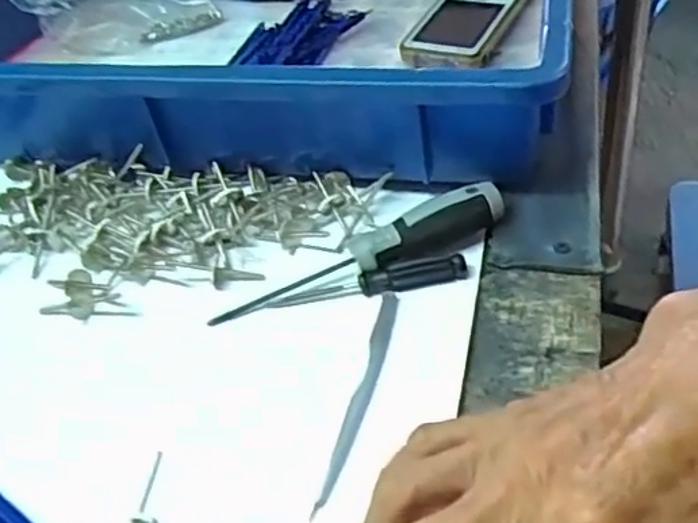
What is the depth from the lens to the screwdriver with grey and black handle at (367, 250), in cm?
36.0
